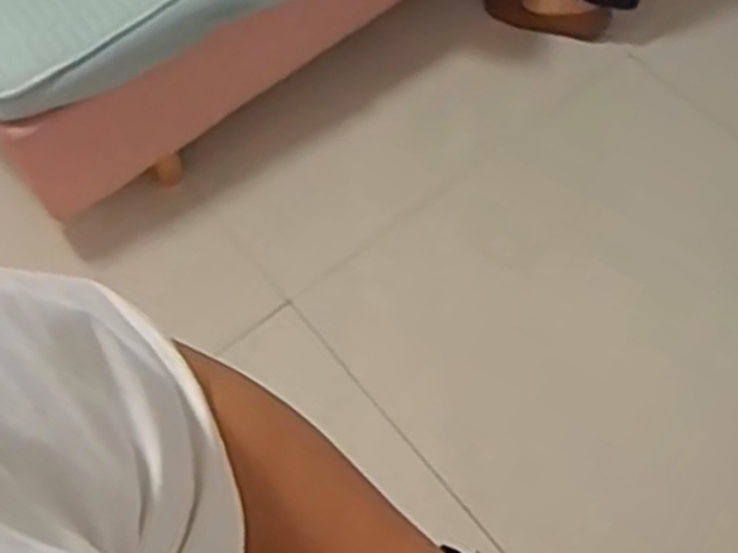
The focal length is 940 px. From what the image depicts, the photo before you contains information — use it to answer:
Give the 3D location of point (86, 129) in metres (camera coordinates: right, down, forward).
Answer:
(-0.425, -0.222, 1.380)

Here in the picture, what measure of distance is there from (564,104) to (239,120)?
0.625 meters

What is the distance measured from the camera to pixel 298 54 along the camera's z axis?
1644mm

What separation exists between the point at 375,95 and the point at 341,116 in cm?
8.0

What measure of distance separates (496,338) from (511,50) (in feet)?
1.854

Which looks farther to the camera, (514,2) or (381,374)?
(514,2)

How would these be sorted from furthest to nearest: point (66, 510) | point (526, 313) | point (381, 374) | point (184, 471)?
point (526, 313), point (381, 374), point (184, 471), point (66, 510)

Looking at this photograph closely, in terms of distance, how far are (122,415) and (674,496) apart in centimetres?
139.3

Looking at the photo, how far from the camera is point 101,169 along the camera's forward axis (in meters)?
1.459

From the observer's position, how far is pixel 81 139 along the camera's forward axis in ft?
4.543

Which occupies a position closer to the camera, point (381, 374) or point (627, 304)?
point (381, 374)

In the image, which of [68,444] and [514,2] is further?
[514,2]

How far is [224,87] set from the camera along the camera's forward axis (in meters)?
1.553

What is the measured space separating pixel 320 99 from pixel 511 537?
0.813 m

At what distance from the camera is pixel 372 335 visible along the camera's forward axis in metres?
1.554

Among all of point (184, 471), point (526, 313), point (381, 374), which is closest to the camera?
point (184, 471)

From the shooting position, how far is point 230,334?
1.546 m

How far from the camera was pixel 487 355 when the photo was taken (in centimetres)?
159.3

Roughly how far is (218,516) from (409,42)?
61.14 inches

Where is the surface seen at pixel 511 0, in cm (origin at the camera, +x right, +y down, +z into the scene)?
(27.4, -53.9, 178.5)

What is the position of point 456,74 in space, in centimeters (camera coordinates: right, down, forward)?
(16.4, -39.0, 177.1)

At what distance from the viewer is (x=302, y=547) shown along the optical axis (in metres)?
0.366

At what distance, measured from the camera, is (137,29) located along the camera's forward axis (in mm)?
1298
